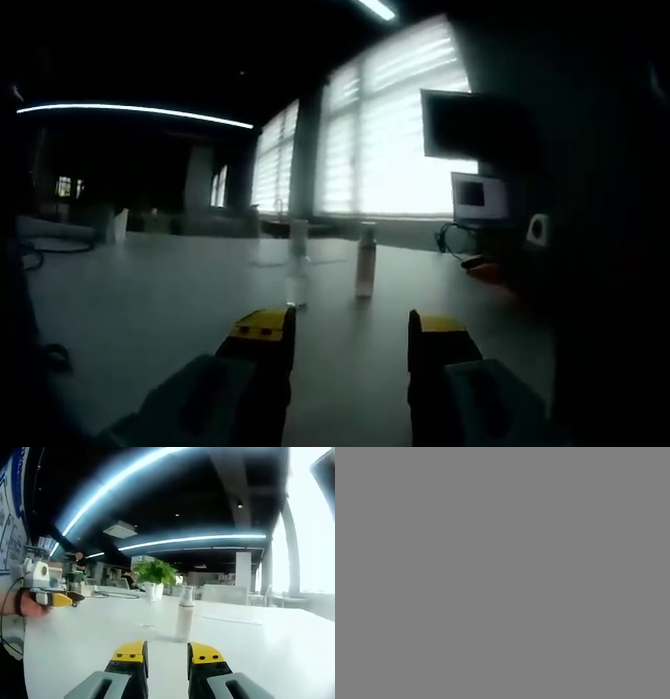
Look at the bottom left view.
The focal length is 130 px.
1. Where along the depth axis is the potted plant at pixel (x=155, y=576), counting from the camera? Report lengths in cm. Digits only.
97.5
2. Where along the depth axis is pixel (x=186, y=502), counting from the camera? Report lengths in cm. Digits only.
269.8
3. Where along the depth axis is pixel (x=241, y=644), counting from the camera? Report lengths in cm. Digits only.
23.0
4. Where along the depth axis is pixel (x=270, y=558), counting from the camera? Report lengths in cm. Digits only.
327.5
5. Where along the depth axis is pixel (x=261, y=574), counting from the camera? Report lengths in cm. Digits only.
438.1
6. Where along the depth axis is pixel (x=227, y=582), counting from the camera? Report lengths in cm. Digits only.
506.9
